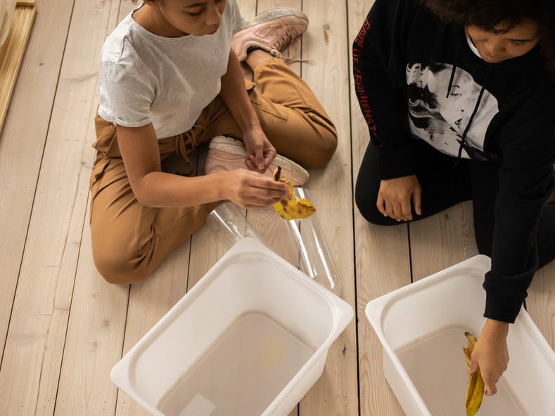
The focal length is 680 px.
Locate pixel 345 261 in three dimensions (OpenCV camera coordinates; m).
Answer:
(0.15, 0.12, 1.46)

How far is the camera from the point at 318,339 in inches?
52.3

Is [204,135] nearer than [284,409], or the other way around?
[284,409]

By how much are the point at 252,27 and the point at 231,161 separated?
0.42 meters

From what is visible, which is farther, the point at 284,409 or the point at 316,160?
the point at 316,160

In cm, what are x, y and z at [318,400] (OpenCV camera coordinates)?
(8, 37, 132)

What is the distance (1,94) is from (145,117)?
0.69m

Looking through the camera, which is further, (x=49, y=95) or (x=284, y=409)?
(x=49, y=95)

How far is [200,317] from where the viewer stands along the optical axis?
1.30m

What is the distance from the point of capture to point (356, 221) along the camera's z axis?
4.95ft

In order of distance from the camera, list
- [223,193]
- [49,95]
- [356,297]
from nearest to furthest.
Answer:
[223,193]
[356,297]
[49,95]

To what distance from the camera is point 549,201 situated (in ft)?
4.74

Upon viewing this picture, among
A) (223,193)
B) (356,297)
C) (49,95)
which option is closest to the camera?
(223,193)

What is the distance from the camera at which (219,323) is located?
136 centimetres

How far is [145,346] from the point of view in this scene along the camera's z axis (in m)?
1.17

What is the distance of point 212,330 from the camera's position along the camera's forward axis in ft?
4.45

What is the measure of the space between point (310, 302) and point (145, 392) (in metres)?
0.33

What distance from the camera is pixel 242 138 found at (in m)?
1.52

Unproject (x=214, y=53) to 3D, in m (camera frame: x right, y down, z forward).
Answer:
(-0.12, -0.28, 1.27)

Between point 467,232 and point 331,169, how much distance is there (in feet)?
1.12

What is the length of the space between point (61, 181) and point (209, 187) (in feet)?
1.77

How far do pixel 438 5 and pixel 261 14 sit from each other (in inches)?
35.8

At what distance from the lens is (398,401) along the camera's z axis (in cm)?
131
